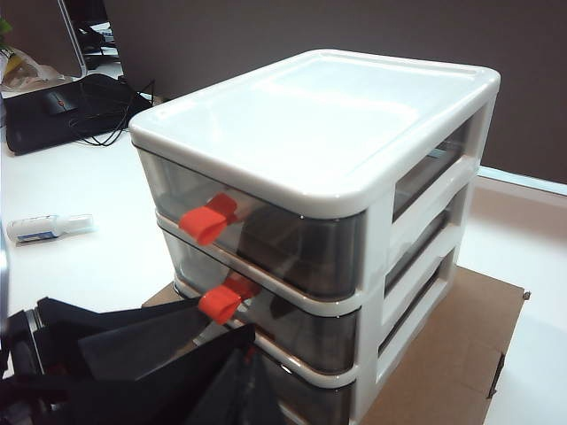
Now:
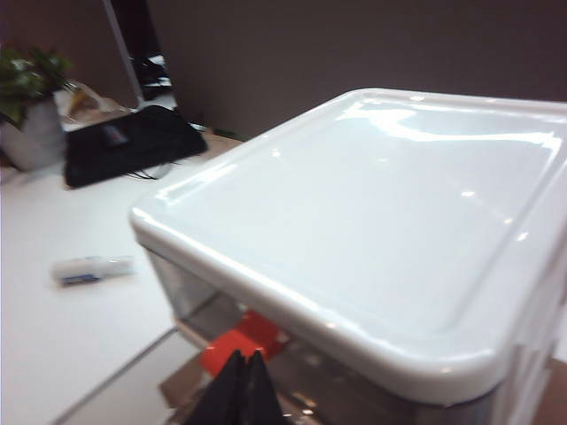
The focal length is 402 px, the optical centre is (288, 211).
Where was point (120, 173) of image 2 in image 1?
[68, 139]
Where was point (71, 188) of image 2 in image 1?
[14, 154]
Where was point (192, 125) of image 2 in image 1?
[142, 94]
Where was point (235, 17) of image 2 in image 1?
out of view
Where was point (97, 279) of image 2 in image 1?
[55, 237]
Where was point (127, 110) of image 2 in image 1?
[68, 78]
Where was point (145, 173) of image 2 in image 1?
[95, 139]
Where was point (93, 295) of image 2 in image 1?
[52, 250]
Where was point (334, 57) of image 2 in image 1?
[284, 32]
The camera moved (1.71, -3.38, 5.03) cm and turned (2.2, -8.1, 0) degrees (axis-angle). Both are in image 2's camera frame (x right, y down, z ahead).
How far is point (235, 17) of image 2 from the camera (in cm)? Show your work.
Same point in image 1: out of view, so can't triangulate
Depth: about 70.9 cm
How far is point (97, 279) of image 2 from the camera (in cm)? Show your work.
Same point in image 1: (55, 237)
Lens distortion: small
With the camera's turn undone = (55, 237) rotated by (-2.2, 8.1, 0) degrees = (125, 250)
Disparity in y = 250 - 279 = -29 px
Pixels from centre = 250 - 211 = 39 px
Depth = (focal length * move down - pixels from centre * move ahead) / disparity = (402 * (-3.38) - 39 * 5.03) / (-29) = (-1358.76 - 196.17) / (-29) = -1554.93 / (-29) = 53.6 cm
